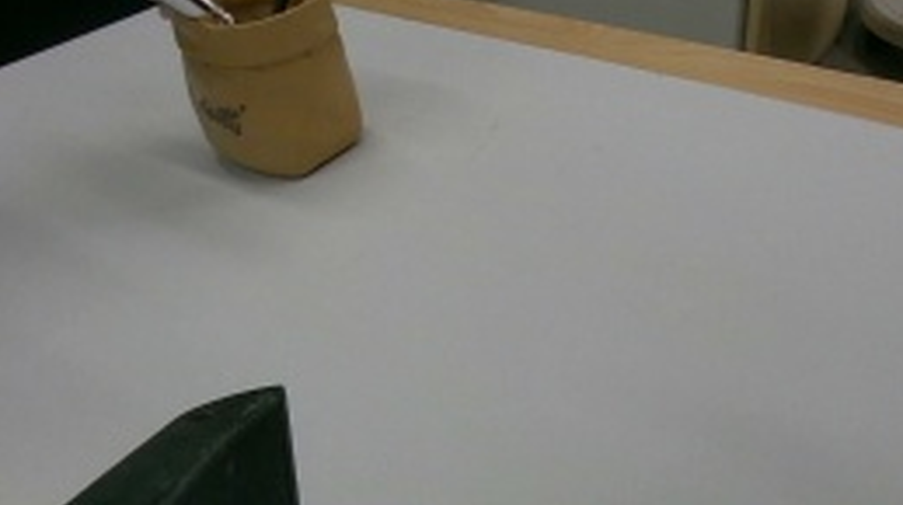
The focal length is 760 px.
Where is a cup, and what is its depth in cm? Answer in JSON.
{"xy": [270, 78], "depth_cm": 34.7}
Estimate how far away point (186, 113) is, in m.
0.443
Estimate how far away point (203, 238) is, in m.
0.349
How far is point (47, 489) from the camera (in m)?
0.248
